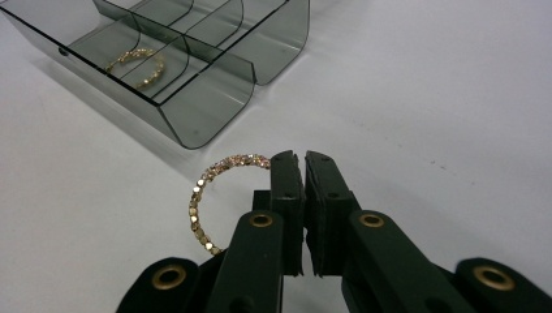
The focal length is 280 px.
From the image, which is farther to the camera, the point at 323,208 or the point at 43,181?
the point at 43,181

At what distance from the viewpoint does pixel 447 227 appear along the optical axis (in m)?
0.126

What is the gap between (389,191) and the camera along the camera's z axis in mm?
139

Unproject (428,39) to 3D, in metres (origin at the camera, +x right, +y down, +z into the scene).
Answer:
(0.110, -0.083, 0.202)

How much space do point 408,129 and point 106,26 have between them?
26.0 centimetres

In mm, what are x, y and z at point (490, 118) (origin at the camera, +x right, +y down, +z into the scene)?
(121, -21, 158)

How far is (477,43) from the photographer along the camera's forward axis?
0.195 metres

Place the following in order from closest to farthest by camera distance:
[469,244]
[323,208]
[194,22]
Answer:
1. [323,208]
2. [469,244]
3. [194,22]

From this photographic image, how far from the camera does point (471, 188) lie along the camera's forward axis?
0.446 feet

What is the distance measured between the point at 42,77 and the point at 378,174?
25.6 cm

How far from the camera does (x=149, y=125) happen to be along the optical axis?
7.05 inches

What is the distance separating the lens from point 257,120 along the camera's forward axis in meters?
0.173

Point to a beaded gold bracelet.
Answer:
[202, 201]

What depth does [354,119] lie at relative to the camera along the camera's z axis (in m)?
0.167

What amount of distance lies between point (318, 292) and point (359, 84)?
0.128 m

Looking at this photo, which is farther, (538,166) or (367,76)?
(367,76)

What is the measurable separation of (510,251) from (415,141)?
0.064 meters

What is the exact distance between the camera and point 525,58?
182 millimetres
